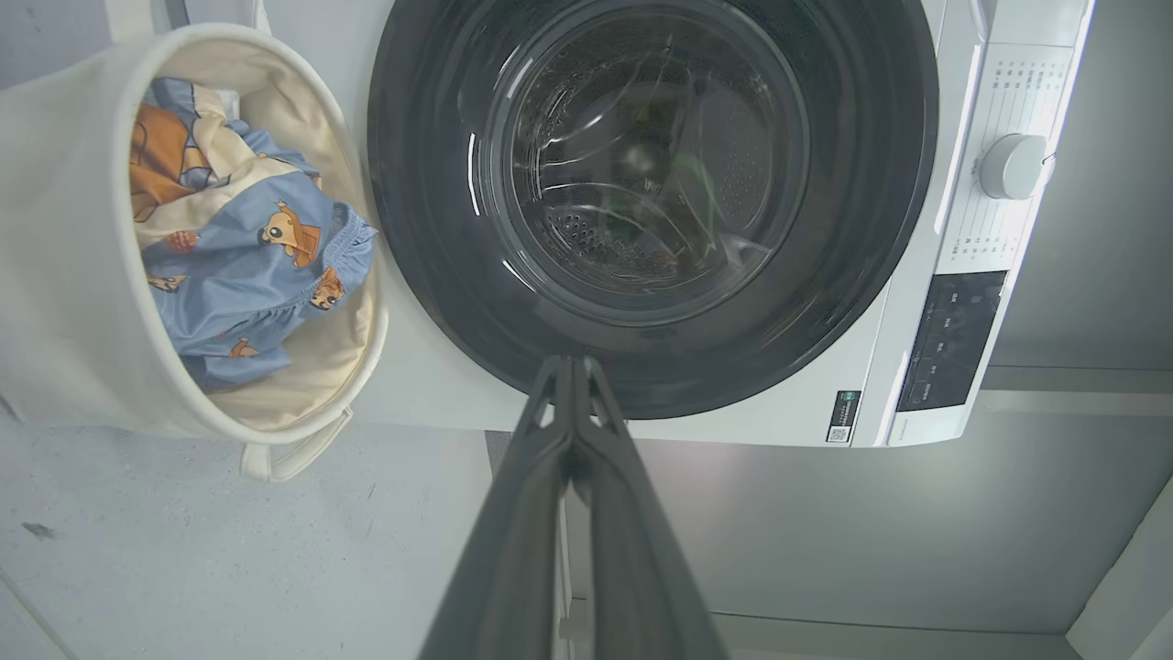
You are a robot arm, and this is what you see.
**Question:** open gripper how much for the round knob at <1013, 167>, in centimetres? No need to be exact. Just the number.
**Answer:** 5

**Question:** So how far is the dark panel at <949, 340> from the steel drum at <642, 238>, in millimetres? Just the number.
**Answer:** 327

